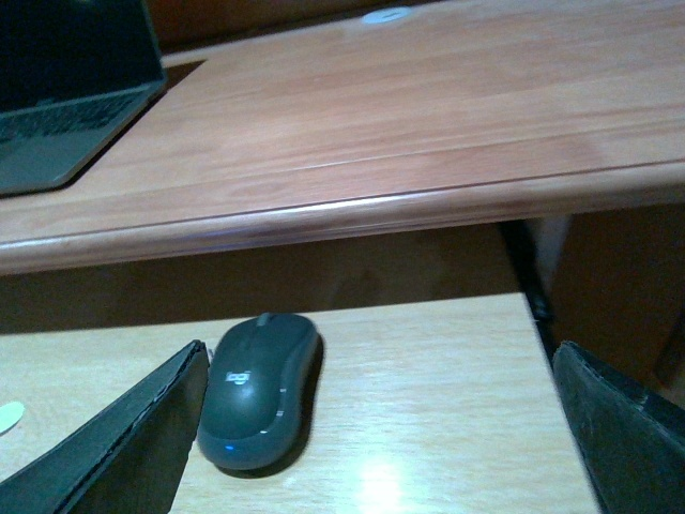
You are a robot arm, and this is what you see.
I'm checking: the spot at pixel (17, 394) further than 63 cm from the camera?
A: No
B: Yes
A
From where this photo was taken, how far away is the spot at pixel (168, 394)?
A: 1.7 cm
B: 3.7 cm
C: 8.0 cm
C
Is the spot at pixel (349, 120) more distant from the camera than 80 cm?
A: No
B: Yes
A
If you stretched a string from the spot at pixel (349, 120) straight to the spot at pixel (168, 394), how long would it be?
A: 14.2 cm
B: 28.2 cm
B
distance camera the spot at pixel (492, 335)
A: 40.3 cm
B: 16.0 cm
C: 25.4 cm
C
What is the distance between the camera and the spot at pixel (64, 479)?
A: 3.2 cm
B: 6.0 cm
B
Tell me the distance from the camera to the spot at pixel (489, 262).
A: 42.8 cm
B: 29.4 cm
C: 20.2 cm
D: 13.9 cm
B
